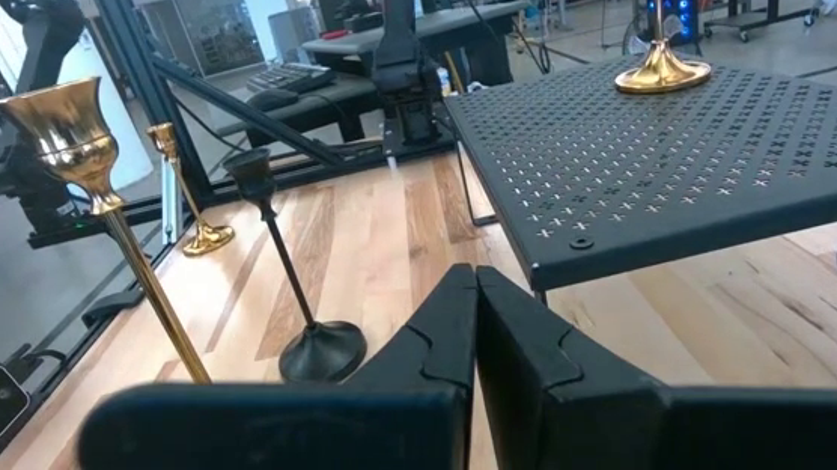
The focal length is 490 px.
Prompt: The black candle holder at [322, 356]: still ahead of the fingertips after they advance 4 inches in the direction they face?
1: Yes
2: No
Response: 1

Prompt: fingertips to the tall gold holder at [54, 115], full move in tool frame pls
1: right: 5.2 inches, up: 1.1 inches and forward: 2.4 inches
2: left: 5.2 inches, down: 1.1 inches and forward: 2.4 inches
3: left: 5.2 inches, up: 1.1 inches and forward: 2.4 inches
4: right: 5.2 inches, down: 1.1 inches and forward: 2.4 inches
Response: 3

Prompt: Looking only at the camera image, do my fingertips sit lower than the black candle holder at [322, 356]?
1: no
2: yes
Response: 1

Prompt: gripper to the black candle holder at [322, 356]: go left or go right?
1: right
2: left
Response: 2

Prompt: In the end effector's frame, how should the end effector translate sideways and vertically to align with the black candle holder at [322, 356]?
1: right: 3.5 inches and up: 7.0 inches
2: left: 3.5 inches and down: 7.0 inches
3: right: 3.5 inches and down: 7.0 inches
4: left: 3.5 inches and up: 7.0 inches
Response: 2

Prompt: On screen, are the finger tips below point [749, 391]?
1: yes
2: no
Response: 2

